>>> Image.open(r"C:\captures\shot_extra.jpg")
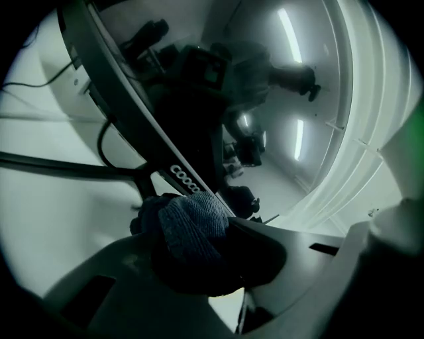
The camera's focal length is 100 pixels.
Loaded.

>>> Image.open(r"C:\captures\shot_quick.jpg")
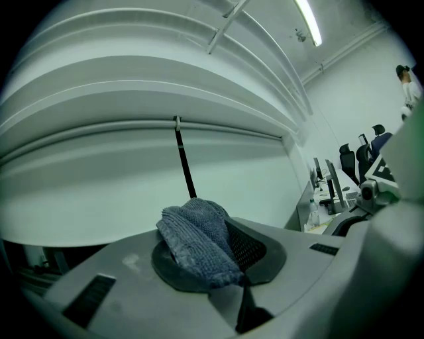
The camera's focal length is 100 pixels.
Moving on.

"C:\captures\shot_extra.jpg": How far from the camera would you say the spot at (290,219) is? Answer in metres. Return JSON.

{"estimate_m": 2.10}

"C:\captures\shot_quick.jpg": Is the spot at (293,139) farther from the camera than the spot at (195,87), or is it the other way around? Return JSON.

{"estimate": "spot at (293,139)"}

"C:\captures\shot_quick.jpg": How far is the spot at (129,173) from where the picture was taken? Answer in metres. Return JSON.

{"estimate_m": 0.39}

